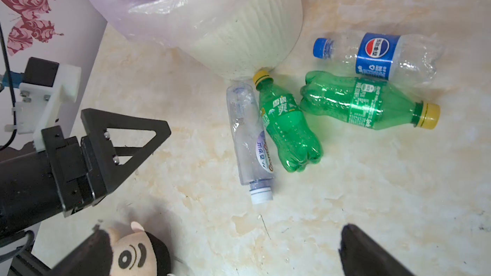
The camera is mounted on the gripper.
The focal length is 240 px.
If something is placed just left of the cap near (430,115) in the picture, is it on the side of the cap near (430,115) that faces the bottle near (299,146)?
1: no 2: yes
2: yes
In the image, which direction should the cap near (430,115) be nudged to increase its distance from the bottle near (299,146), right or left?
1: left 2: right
2: right
